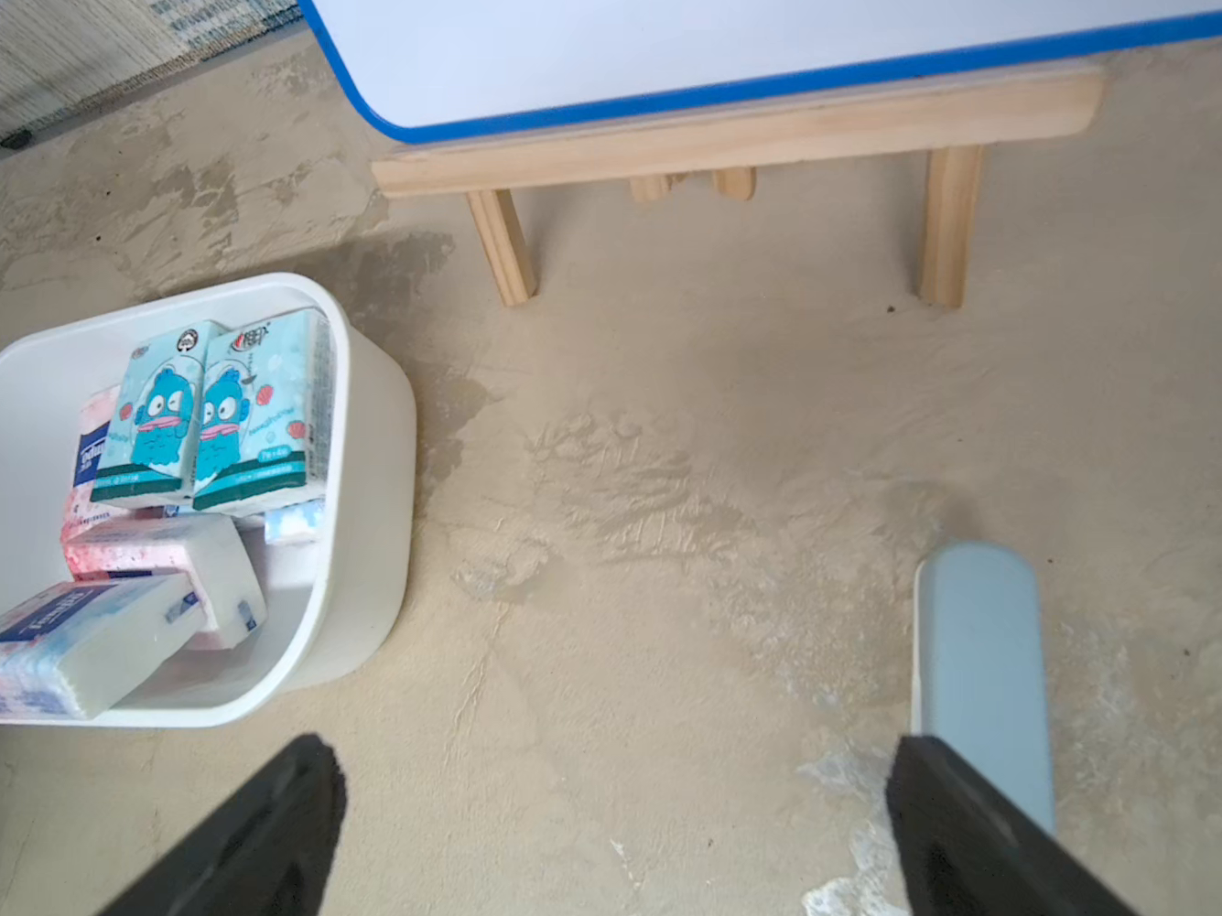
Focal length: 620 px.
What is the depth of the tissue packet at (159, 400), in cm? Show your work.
Physical size ≈ 7.8 cm
Endpoints: (138, 506), (174, 330)
Size in the image = √((174 - 138)² + (506 - 330)²) = 180 px
Distance from the camera = focal length × physical size / size in the image = 620 × 7.8 / 180 = 26.9 cm
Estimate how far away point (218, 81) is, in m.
0.43
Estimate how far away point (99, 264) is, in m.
0.42
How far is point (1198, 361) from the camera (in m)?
0.21
